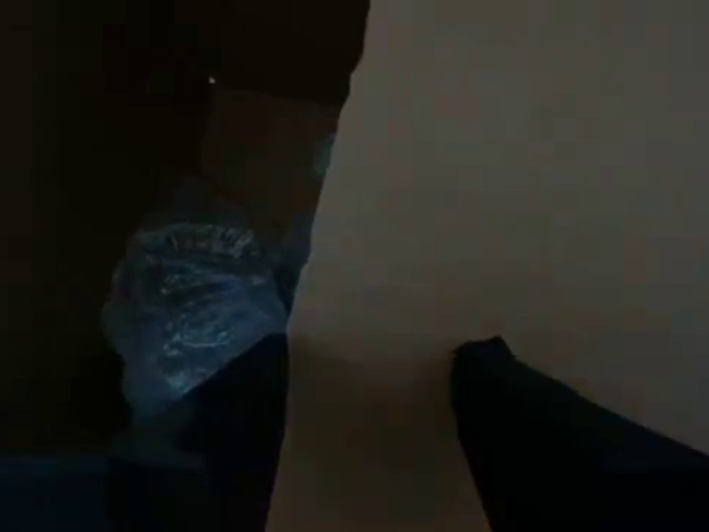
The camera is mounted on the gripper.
<question>depth check: the point at x=141, y=287 vs the point at x=328, y=342, which is farther</question>
<answer>the point at x=141, y=287</answer>
<question>Judging from the image, how far is the point at x=570, y=65 from the point at x=328, y=342?</question>
<answer>about 78 mm</answer>
<question>If I'm looking through this camera, how far away is the point at x=708, y=263?</question>
<answer>about 105 mm</answer>
